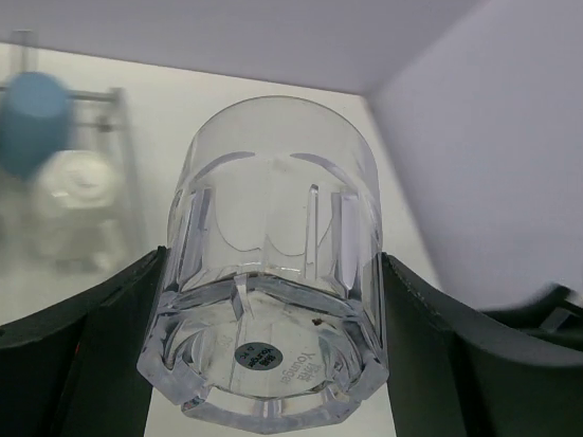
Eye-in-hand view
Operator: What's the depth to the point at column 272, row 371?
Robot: about 11.1 cm
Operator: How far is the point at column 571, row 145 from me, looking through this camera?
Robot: about 68.6 cm
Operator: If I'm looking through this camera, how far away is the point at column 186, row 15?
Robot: about 58.8 cm
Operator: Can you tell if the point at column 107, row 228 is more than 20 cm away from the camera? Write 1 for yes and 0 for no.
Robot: 1
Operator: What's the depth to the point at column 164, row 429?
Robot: about 46.6 cm
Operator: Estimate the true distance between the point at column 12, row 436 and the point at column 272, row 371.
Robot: about 6.0 cm
